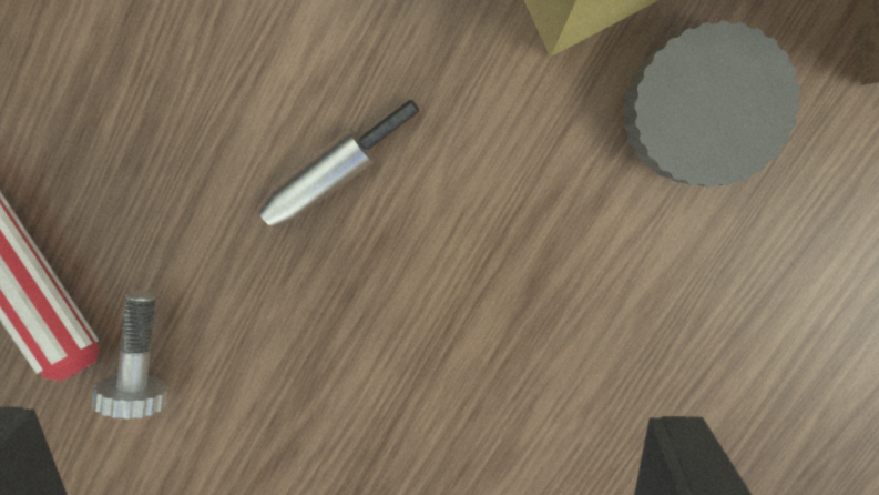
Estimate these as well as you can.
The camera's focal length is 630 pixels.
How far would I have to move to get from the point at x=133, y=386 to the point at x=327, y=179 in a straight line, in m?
0.08 m
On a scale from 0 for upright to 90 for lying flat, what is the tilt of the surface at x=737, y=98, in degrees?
90 degrees
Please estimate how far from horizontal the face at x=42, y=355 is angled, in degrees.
9 degrees
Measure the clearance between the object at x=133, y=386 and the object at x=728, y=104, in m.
0.14 m
